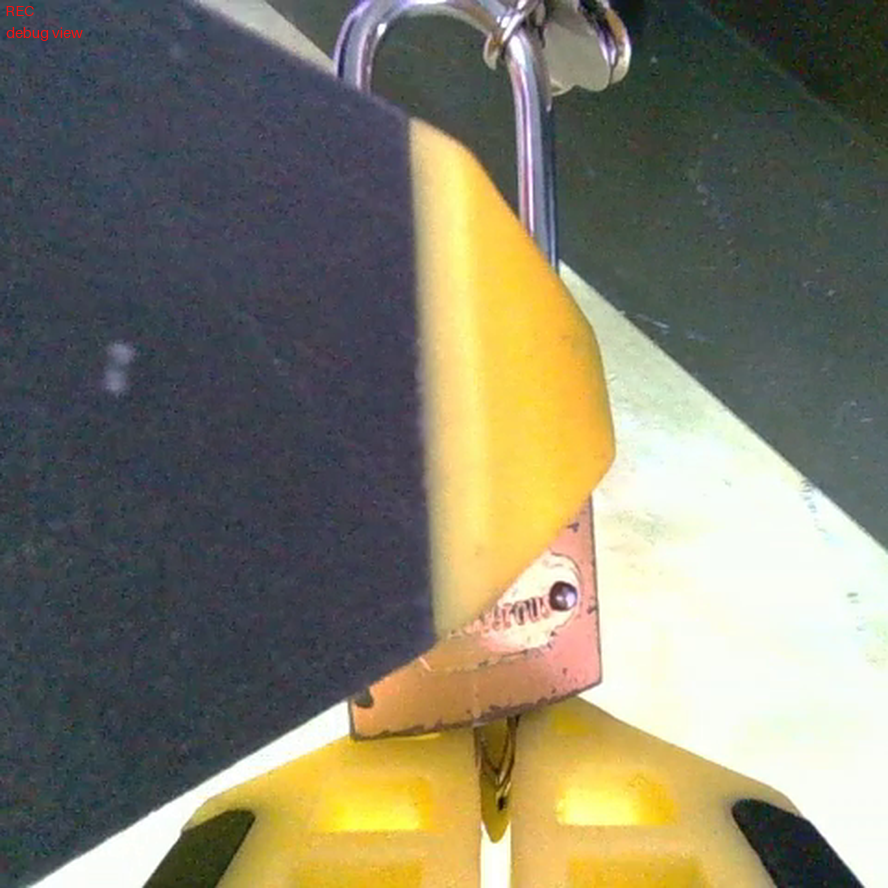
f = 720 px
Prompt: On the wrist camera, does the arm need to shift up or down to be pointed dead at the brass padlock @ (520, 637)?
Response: Up

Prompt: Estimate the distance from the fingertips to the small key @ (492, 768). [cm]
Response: 1.6cm

